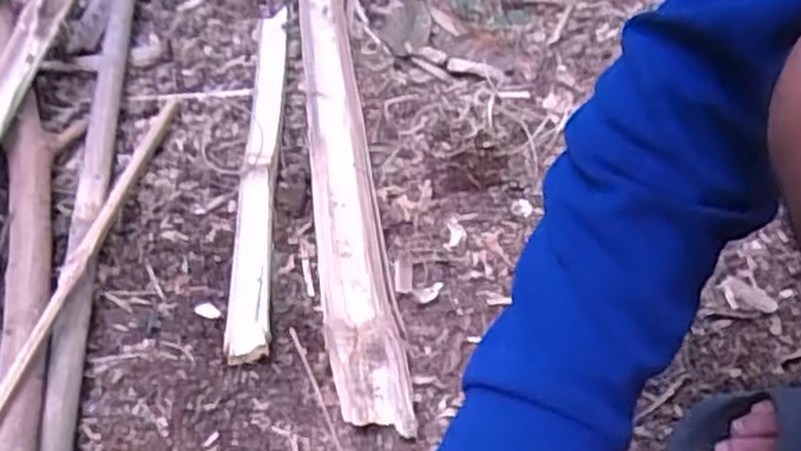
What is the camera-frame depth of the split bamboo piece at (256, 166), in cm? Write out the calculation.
Edge pixels: (264, 18), (245, 363)
Real span parallel to the image plane ~ 27.6 cm
Span in the image = sqrt((264 - 245)**2 + (363 - 18)**2) = 346 px
Focal length ~ 800 px
Distance from the camera = focal length * real span / span in the image = 800 * 27.6 / 346 = 63.8 cm
